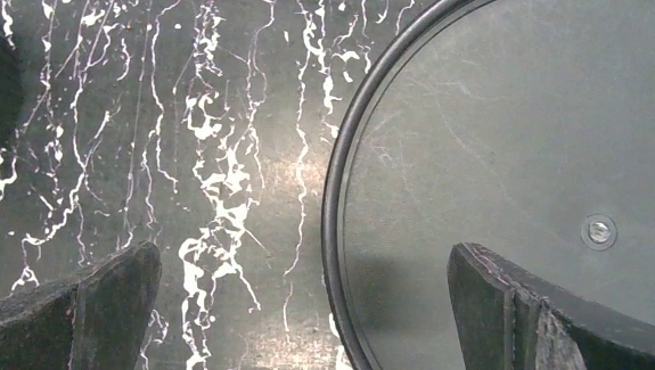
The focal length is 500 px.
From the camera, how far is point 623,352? 2.6 in
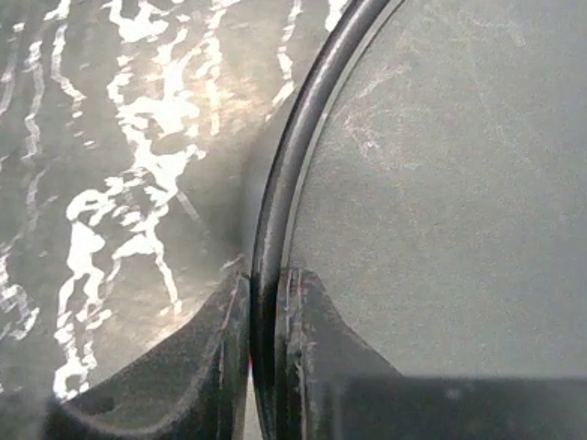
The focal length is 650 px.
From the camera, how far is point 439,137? 6.1 in
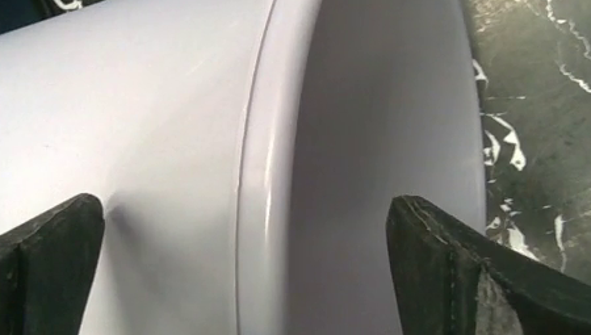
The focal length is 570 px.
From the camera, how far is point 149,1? 6.9 in
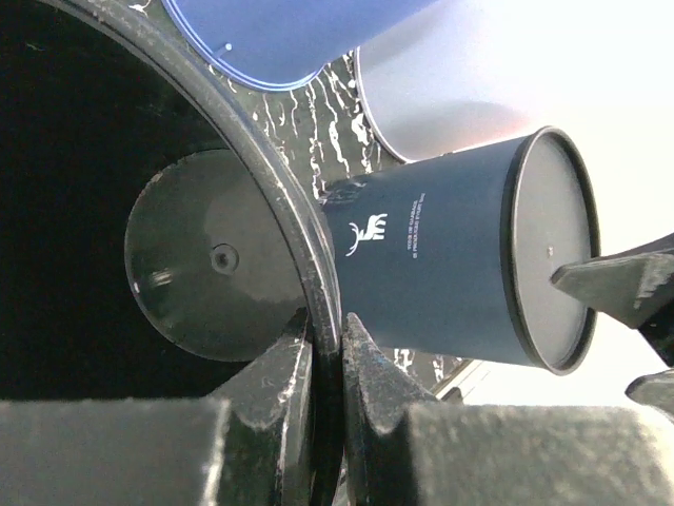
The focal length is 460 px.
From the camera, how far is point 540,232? 16.7 in
